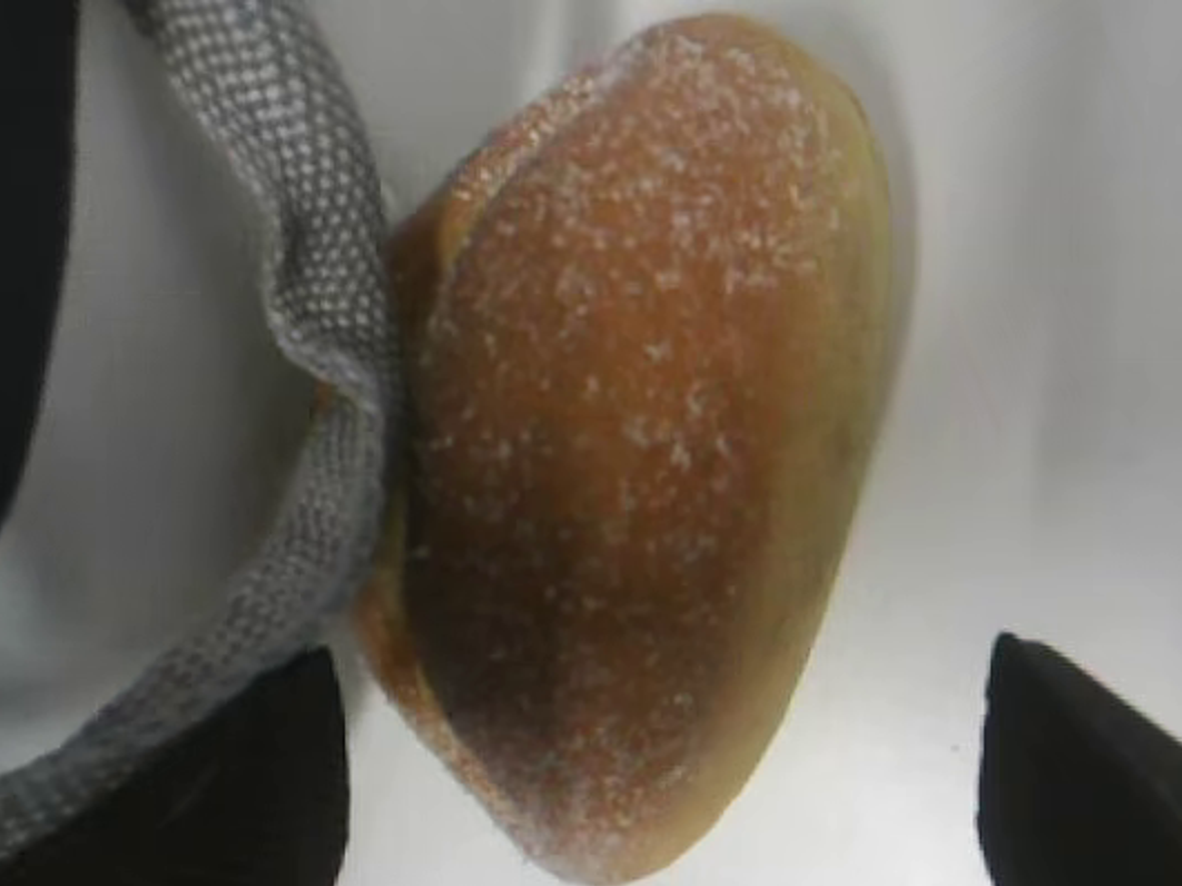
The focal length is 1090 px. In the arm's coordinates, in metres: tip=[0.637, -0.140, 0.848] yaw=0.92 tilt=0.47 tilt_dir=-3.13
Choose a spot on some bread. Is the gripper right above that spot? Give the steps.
Bread: at (622, 446)
Spot straight below the gripper: (687, 697)
Error right in the image ~ -0.004 m
Error up in the image ~ 0.031 m
Image right, in the arm's axes = (cos(yaw), sin(yaw)) = (cos(0.92), sin(0.92)) = (0.606, 0.796)
Image up, in the arm's axes = (-sin(yaw), cos(yaw)) = (-0.796, 0.606)
Move = error right * image right + error up * image up = -0.004 * (0.606, 0.796) + 0.031 * (-0.796, 0.606) = (-0.027, 0.016) m
Goal = tip + move = (0.637, -0.140) + (-0.027, 0.016) = (0.610, -0.124) m
Length of the move = sqrt((-0.027)**2 + 0.016**2) = 0.031 m
Lined up (within 0.02 m)? 0.031 >= 0.02, so no
